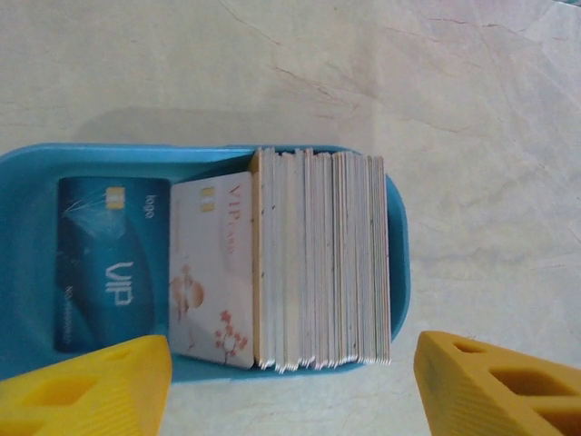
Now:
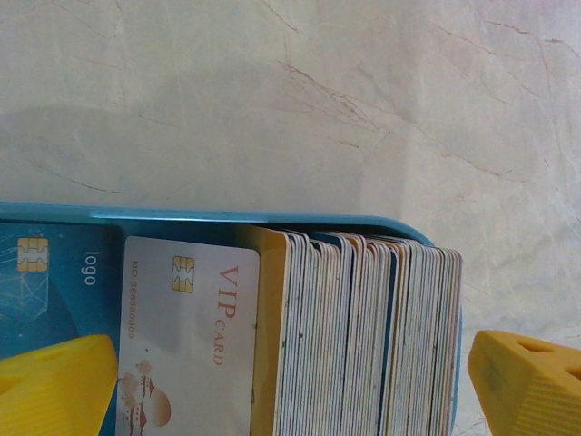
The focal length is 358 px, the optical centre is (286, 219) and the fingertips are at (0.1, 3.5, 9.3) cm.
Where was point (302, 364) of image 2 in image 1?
[275, 226]
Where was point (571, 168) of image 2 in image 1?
[525, 122]
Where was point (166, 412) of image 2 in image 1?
[200, 296]
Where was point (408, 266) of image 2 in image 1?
[344, 164]
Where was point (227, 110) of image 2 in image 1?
[235, 100]
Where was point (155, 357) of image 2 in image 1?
[192, 260]
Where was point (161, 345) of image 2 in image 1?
[195, 251]
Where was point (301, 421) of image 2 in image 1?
[278, 264]
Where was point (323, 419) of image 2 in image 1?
[293, 263]
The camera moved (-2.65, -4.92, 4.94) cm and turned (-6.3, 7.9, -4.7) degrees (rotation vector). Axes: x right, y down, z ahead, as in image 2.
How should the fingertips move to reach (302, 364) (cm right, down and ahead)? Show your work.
Match in image 1: (275, 226)
Lens distortion: small
With the camera's turn undone = (275, 226) rotated by (6.3, -7.9, 4.7) degrees = (226, 183)
Parallax in y = 183 - 364 = -181 px
Pixels from centre = 183 - 219 = -36 px
Depth = (focal length × move down - pixels from centre × move ahead) / parallax = (358 × (-4.92) - (-36) × 4.94) / (-181) = (-1761.36 - (-177.84)) / (-181) = -1583.52 / (-181) = 8.7 cm
Right of the camera = (x - centre x) × depth / focal length = (302 - 286) × 8.7 / 358 = 0.4 cm
Down from the camera = (y - centre y) × depth / focal length = (364 - 219) × 8.7 / 358 = 3.5 cm
From the fingertips = (right, down, depth) - fingertips = (0.4, 3.5, 8.7) - (0.1, 3.5, 9.3) = (0.3, 0.0, -0.6) cm
Between the fingers? yes
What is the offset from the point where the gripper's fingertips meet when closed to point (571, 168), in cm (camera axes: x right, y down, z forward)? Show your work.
Match in image 1: (525, 122)
Lens distortion: small
With the camera's turn undone = (525, 122) rotated by (6.3, -7.9, 4.7) degrees = (474, 105)
Parallax in x = 474 - 571 = -97 px
Pixels from centre = 474 - 286 = 188 px
Depth = (focal length × move right - pixels from centre × move ahead) / parallax = (358 × (-2.65) - 188 × 4.94) / (-97) = (-948.7 - 928.72) / (-97) = -1877.42 / (-97) = 19.4 cm
Right of the camera ≈ 15.7 cm
Down from the camera ≈ -2.8 cm
From the fingertips = (right, down, depth) - fingertips = (15.7, -2.8, 19.4) - (0.1, 3.5, 9.3) = (15.6, -6.3, 10.1) cm
Between the fingers? no
